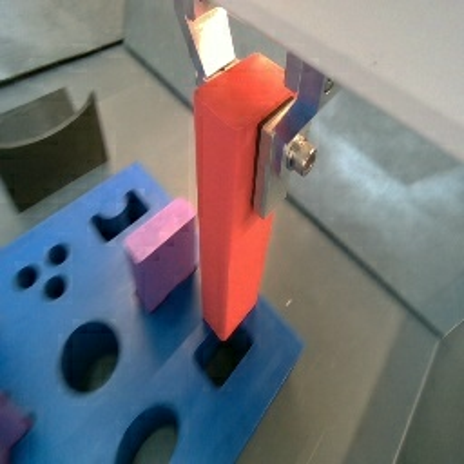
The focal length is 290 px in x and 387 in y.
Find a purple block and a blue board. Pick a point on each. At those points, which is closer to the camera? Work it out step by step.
Purple block: at (162, 252), depth ≈ 20.4 cm
Blue board: at (67, 299), depth ≈ 22.8 cm
Compare the depths: 20.4 < 22.8
Closer to the camera: purple block
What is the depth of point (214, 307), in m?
0.20
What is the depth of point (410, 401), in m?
0.26
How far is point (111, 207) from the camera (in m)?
0.28
